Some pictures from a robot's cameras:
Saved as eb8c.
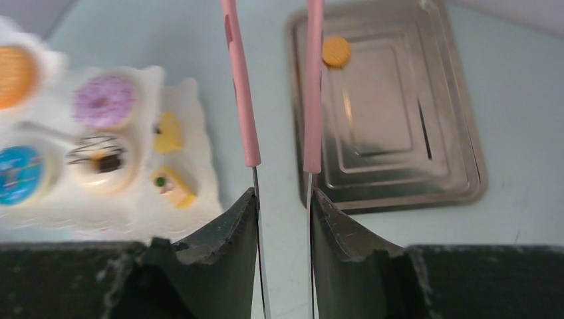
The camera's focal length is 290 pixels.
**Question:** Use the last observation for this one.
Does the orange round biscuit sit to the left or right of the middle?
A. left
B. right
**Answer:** A

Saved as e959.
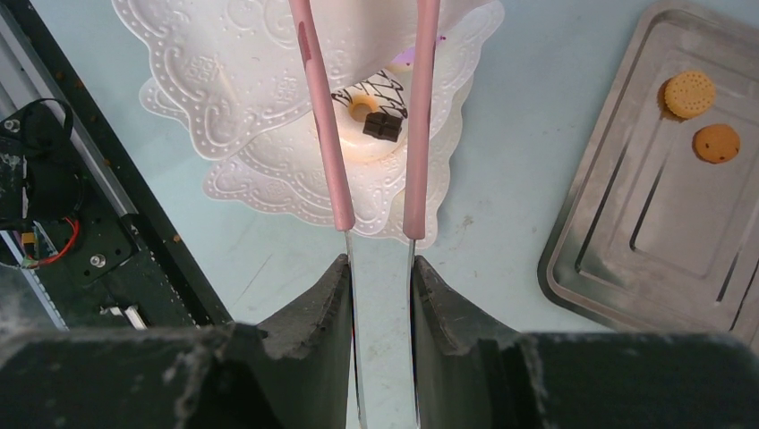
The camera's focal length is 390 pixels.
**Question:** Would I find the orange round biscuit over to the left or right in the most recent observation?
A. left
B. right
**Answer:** B

